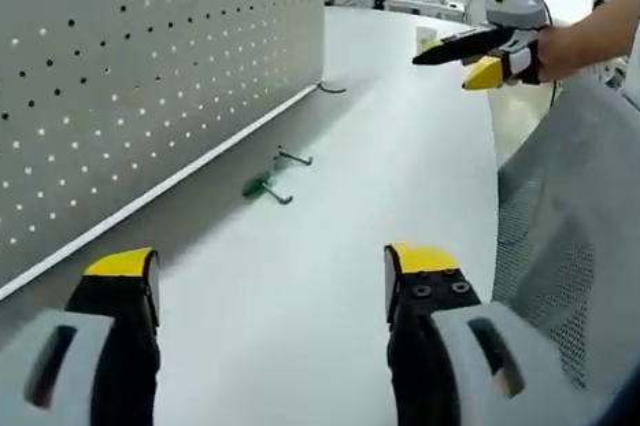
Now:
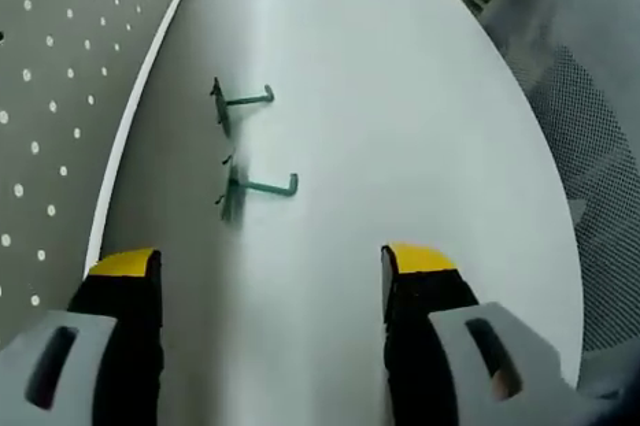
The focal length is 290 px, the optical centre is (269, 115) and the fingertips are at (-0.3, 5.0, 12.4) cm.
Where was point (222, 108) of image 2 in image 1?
[275, 156]
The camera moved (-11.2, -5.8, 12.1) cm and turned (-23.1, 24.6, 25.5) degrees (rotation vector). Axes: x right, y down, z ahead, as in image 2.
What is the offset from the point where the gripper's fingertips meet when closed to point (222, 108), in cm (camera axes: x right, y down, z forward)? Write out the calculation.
Match in image 1: (275, 156)
Lens distortion: small
Corrected for the turn = (275, 156) rotated by (23.1, -24.6, -25.5) degrees = (136, 61)
Disparity in x = 136 - 222 = -86 px
Pixels from centre = 136 - 269 = -133 px
Depth = (focal length × move right - pixels from centre × move ahead) / disparity = (290 × (-11.2) - (-133) × 12.1) / (-86) = (-3248 - (-1609.3)) / (-86) = -1638.7 / (-86) = 19.1 cm
Right of the camera = (x - centre x) × depth / focal length = (222 - 269) × 19.1 / 290 = -3.1 cm
Down from the camera = (y - centre y) × depth / focal length = (108 - 115) × 19.1 / 290 = -0.5 cm
Offset = (right, down, depth) - fingertips = (-3.1, -0.5, 19.1) - (-0.3, 5.0, 12.4) = (-2.8, -5.5, 6.7) cm
Between the fingers? no
